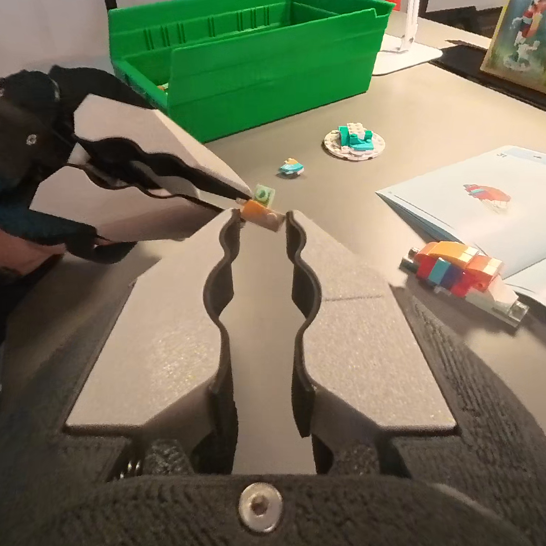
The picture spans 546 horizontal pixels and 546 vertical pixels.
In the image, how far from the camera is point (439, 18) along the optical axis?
5.814 feet

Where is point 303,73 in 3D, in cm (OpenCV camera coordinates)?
(3.4, -23.0, 41.2)

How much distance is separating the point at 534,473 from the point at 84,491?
68 mm

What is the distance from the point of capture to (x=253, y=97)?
0.400 meters

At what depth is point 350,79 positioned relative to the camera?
0.461 metres

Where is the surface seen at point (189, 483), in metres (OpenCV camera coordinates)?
(-0.012, 0.029, 0.055)

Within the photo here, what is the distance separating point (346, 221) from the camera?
1.025 feet

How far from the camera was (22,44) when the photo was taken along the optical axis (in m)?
2.250

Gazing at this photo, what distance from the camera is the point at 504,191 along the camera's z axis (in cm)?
31.7

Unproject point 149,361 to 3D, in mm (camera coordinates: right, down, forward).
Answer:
(-25, 17, 77)

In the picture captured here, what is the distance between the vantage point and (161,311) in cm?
8.8

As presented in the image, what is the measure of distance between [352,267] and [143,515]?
0.239 ft

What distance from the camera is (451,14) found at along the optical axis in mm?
1785

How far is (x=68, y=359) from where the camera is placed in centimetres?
7.7
